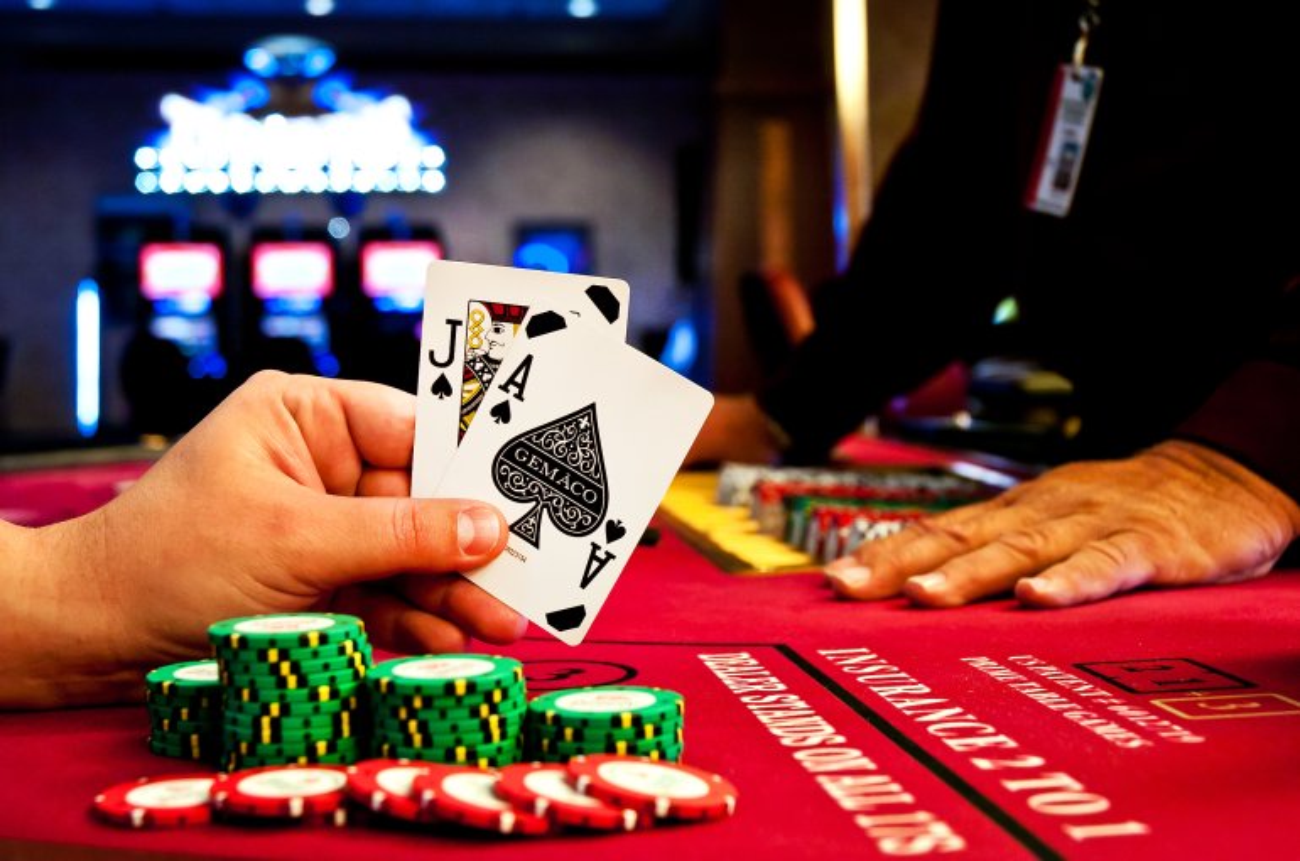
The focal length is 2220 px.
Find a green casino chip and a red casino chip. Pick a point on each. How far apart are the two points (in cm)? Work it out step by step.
Green casino chip: at (605, 733), depth ≈ 56.5 cm
Red casino chip: at (654, 785), depth ≈ 53.9 cm
Offset across the image ≈ 1.5 cm
Depth offset = 56.5 - 53.9 = 2.6 cm
Straight-line distance = √(offset across the image² + depth offset²) = √(1.5² + 2.6²) = 3.0 cm
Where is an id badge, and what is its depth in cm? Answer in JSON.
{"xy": [1064, 140], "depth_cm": 106.4}
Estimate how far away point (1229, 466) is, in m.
0.84
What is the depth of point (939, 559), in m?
0.82
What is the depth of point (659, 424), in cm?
68.8
